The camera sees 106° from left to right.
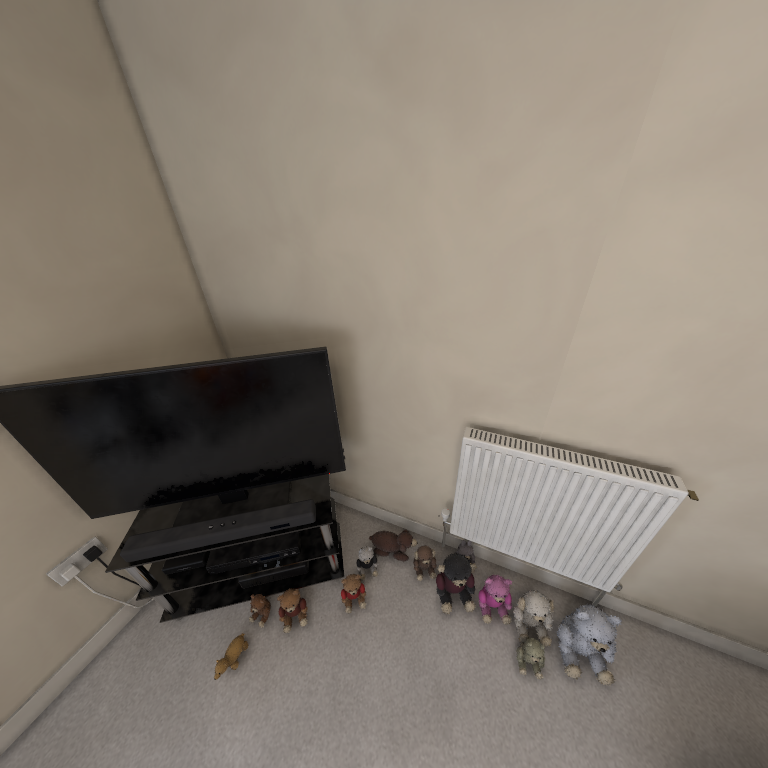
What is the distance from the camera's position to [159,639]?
1226 mm

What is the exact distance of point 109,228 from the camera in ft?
3.252

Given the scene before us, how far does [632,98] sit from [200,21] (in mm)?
1095

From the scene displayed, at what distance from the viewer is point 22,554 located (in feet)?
3.095

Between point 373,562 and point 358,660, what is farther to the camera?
point 373,562

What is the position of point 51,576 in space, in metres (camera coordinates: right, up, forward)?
(-1.162, -0.673, 1.011)

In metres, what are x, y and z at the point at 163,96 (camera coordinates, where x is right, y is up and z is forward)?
(-0.714, 0.931, 0.936)

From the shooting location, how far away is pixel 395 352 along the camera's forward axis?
3.490 ft

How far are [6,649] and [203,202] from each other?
165.4 cm

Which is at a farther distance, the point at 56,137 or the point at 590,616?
the point at 590,616

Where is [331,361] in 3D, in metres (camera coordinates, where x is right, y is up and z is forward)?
(-0.221, 0.095, 1.216)

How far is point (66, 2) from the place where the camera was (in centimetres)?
81.9

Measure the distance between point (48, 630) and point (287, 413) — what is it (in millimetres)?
1172

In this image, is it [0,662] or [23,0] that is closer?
[23,0]

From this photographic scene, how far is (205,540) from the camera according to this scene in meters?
1.038

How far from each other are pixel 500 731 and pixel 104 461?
5.265 ft

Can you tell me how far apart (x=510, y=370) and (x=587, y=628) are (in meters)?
0.962

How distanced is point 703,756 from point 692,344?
1324 mm

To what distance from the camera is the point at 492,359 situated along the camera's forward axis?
92.7 cm

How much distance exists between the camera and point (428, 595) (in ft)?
4.345

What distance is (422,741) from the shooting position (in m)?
0.966
